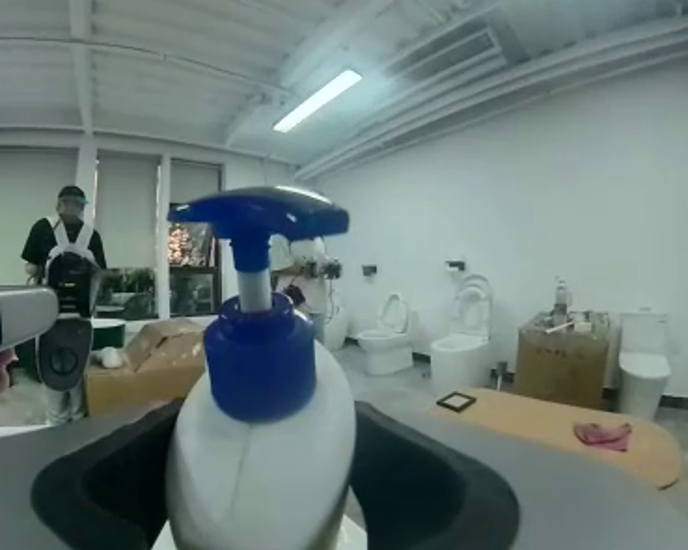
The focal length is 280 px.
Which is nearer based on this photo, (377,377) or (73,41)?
(73,41)

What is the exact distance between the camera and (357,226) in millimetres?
3830

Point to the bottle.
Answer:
[258, 437]

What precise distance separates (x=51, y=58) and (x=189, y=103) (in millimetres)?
1441

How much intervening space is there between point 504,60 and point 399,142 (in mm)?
1508

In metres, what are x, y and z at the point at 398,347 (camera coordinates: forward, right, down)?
(2.914, 0.565, 0.740)

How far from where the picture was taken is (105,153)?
2.427 m

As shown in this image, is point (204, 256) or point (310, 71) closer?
point (310, 71)

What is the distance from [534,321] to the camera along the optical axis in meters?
1.958

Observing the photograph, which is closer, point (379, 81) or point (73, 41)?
point (73, 41)

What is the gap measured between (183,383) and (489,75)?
10.585 feet

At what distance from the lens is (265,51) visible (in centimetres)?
191.4

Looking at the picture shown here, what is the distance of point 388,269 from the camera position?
3.497 metres

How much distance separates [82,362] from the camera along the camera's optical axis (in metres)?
1.154

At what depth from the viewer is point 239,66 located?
2.034 metres

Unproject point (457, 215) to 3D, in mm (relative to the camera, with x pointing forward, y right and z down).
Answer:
(2858, 1168, -592)

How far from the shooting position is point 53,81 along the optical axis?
54.07 inches

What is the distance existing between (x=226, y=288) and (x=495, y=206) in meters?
3.210
